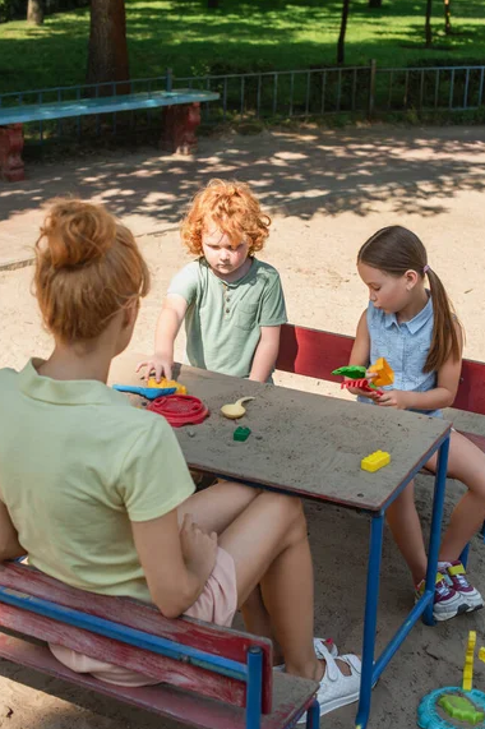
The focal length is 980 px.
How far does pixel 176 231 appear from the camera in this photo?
766cm

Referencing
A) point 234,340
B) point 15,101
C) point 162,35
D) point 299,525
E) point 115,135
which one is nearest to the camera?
point 299,525

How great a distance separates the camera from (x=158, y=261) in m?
7.07

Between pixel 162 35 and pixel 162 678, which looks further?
pixel 162 35

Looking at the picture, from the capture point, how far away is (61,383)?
2.03 m

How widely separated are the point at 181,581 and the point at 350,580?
5.29 feet

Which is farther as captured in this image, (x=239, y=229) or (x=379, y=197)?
(x=379, y=197)

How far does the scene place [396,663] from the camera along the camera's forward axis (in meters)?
3.16

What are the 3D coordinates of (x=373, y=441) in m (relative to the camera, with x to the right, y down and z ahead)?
(0.38, 0.22, 2.82)

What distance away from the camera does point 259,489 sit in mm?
2705

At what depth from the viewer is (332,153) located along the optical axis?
10552 mm

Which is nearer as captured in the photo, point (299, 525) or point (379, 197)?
point (299, 525)

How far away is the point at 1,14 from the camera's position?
2287 cm

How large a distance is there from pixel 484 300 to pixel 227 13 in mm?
19680

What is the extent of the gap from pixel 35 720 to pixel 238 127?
9464 millimetres

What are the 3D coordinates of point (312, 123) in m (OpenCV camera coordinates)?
(0.84, -2.93, 11.91)

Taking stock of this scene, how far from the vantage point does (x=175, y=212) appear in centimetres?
812

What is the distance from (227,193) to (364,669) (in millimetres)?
1701

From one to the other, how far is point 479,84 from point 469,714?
11786 millimetres

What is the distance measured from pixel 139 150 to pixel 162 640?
8.95 m

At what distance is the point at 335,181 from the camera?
930cm

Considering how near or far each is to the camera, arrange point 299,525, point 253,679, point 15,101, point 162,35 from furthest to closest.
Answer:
1. point 162,35
2. point 15,101
3. point 299,525
4. point 253,679

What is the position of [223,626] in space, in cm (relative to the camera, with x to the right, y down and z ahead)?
(-4, 58, 219)
